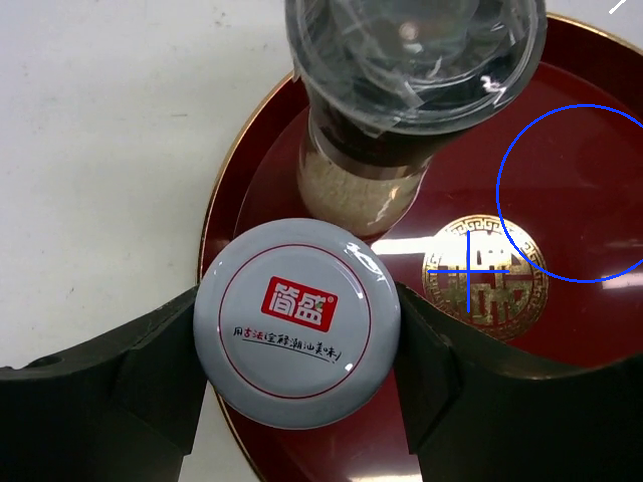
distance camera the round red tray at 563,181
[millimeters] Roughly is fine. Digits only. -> 225
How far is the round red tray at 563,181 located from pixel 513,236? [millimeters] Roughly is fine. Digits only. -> 46
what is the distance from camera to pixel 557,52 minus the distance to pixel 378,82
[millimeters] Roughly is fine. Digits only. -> 142
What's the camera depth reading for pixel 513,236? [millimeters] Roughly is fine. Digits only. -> 219
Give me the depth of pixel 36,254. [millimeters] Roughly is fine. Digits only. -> 215
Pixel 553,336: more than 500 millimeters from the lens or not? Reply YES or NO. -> NO
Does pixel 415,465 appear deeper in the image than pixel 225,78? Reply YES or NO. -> NO
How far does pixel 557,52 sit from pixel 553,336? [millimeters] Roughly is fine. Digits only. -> 166
